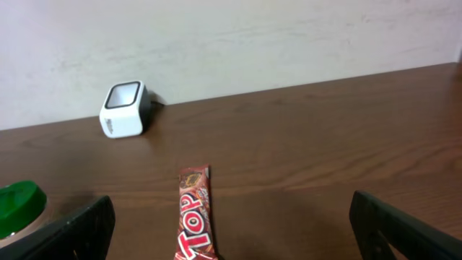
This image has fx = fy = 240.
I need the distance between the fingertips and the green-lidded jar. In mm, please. The gap is 265 mm.
